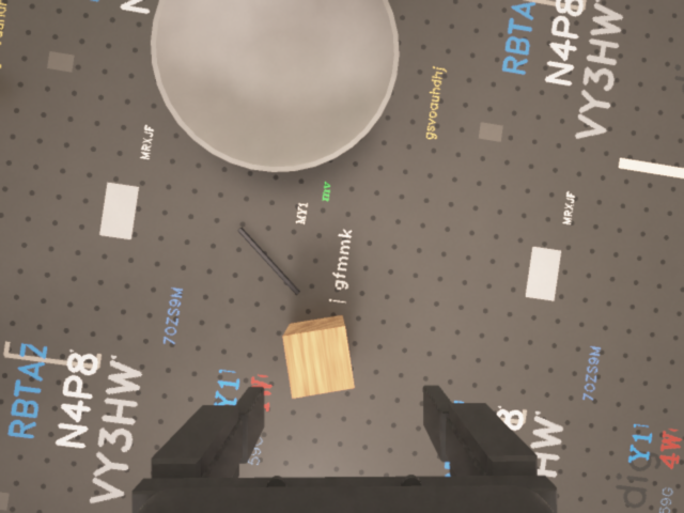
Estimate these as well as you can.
Prompt: From this vantage point, how far off is the bowl at <275, 75>?
A) 125 millimetres
B) 236 millimetres
Response: B)

Prompt: The block at <317, 357> closer than 360 millimetres to the lens?
A) No
B) Yes
Response: B)

Prompt: Distance between the block at <317, 357> and the surface at <574, 184> please
A) 219 millimetres
B) 117 millimetres
Response: A)

Prompt: Give me the range from the camera to the surface at <295, 313>.
A) 241 millimetres
B) 487 millimetres
C) 119 millimetres
Response: A)

Prompt: What's the depth of the surface at <55, 448> in this frame?
A) 124 millimetres
B) 235 millimetres
Response: B)

Prompt: What's the z-distance of the surface at <609, 36> from the camera?
A) 125 millimetres
B) 499 millimetres
C) 249 millimetres
D) 998 millimetres
Response: C)

Prompt: depth from camera for the surface at <574, 184>
A) 568 millimetres
B) 376 millimetres
C) 249 millimetres
Response: C)

